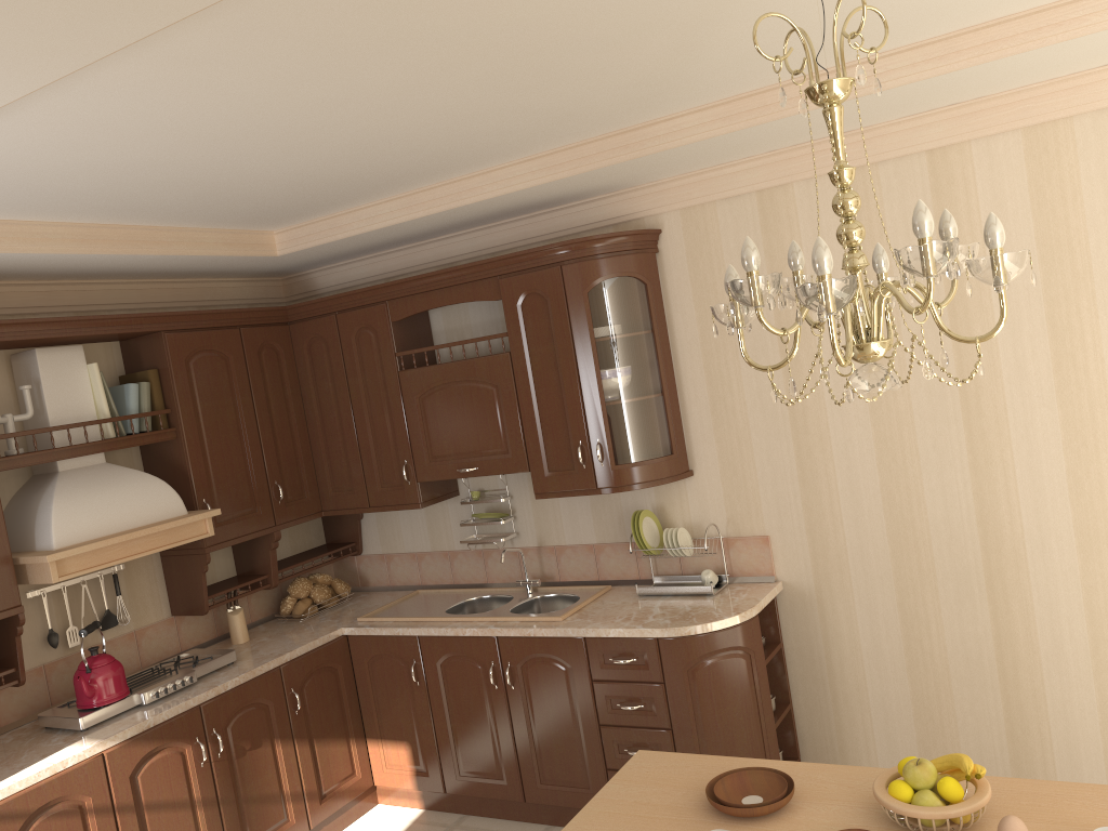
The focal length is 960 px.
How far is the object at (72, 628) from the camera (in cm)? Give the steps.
Endpoints: (66, 587), (74, 646)
Real span ≈ 23.6 cm
Span in pixels = sqrt((74 - 66)^2 + (646 - 587)^2) = 60 px
Depth = focal length * real span / span in pixels = 960 * 23.6 / 60 = 377.6 cm
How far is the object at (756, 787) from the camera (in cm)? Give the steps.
Endpoints: (713, 786), (788, 786)
Real span ≈ 17.4 cm
Span in pixels = 788 - 713 = 75 px
Depth = focal length * real span / span in pixels = 960 * 17.4 / 75 = 222.7 cm
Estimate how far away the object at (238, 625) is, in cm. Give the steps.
Endpoints: (234, 605), (241, 644)
Real span ≈ 18.1 cm
Span in pixels = sqrt((241 - 234)^2 + (644 - 605)^2) = 40 px
Depth = focal length * real span / span in pixels = 960 * 18.1 / 40 = 434.4 cm
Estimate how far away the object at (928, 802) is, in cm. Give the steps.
Endpoints: (912, 797), (934, 828)
Real span ≈ 7.8 cm
Span in pixels = sqrt((934 - 912)^2 + (828 - 797)^2) = 38 px
Depth = focal length * real span / span in pixels = 960 * 7.8 / 38 = 197.1 cm
